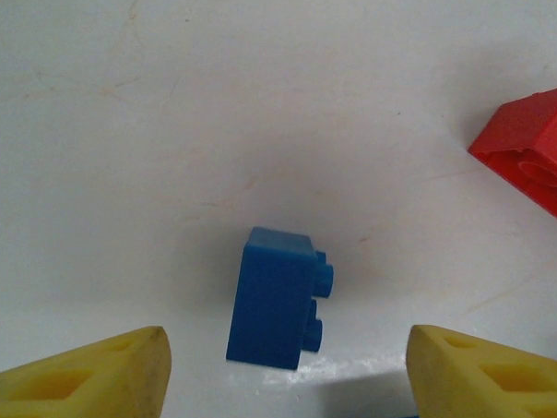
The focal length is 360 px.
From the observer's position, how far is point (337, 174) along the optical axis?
0.119m

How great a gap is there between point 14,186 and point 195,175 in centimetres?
6.1

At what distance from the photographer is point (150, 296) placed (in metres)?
0.124

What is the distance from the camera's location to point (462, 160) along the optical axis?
0.387ft

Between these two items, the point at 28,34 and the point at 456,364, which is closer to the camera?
the point at 456,364

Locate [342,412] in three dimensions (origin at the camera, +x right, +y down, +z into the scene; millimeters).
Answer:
(23, 73, 128)

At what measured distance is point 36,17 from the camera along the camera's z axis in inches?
4.50

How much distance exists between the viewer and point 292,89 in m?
0.116

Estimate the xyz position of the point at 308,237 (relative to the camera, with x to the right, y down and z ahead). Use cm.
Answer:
(1.0, 1.0, 12.1)

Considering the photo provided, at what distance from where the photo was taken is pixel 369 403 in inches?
5.04

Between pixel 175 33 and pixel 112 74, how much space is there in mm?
24

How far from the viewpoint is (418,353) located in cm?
8.6

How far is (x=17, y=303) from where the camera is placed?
0.411 ft

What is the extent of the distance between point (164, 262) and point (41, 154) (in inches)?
2.12

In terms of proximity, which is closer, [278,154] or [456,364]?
[456,364]

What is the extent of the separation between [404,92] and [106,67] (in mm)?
96

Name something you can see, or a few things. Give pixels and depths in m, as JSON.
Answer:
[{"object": "red brick", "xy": [540, 150], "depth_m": 0.087}]

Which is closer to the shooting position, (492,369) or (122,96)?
(492,369)
